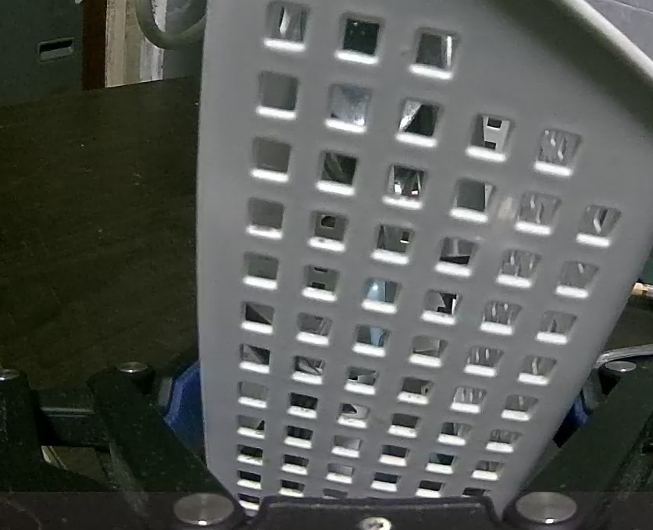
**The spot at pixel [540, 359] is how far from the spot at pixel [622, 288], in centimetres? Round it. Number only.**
2

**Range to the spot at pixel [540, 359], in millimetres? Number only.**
97

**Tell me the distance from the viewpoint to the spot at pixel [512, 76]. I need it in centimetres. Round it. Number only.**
7

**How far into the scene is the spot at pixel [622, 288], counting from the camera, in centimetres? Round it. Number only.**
8

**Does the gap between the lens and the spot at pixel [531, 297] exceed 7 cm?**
yes

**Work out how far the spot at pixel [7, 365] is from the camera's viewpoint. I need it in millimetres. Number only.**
199

